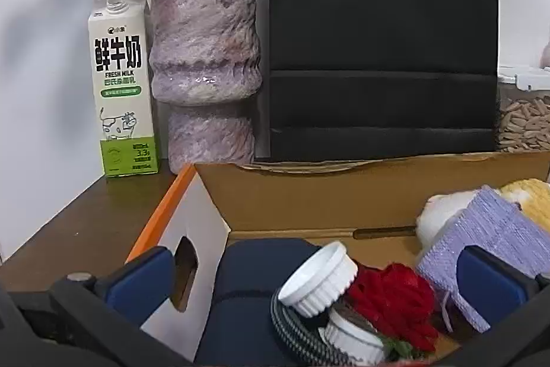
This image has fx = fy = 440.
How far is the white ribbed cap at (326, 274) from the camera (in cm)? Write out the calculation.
True span ≈ 3.6 cm
Edges: (293, 309), (347, 254)
Apparent span = sqrt((347 - 293)^2 + (309 - 254)^2) = 77 px
Depth = focal length * true span / apparent span = 440 * 3.6 / 77 = 20.6 cm
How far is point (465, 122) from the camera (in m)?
0.483
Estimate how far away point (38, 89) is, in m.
0.602
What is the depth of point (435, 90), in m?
0.476
